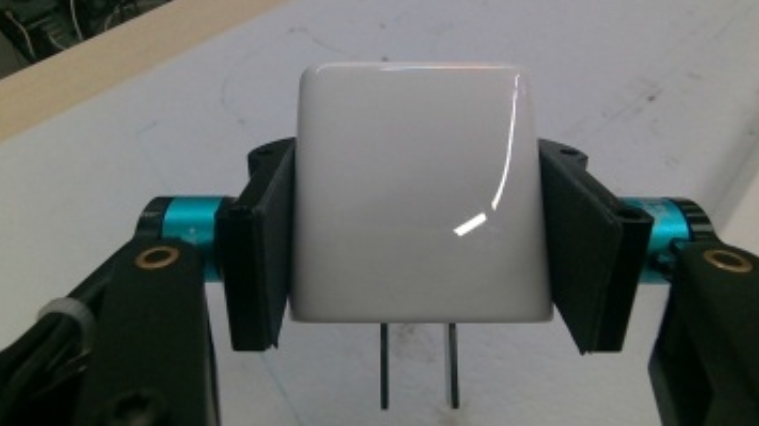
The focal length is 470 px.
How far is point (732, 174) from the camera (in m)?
0.223
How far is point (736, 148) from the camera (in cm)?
23.1
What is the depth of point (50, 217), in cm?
24.1
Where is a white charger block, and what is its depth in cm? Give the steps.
Pixel: (422, 242)
Endpoints: (296, 192), (539, 192)
Apparent size = 539 - 296 = 243 px
Real size ≈ 4.9 cm
Depth = focal length * real size / apparent size = 470 * 4.9 / 243 = 9.5 cm
